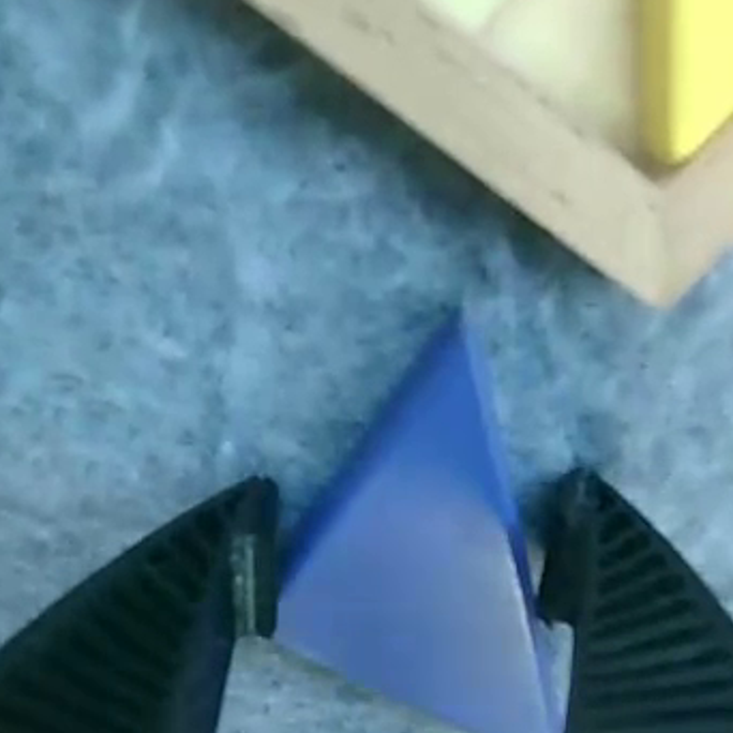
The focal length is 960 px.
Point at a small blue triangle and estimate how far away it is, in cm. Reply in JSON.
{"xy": [406, 596], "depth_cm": 11.3}
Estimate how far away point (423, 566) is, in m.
0.111
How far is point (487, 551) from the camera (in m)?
0.109
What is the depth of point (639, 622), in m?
0.094
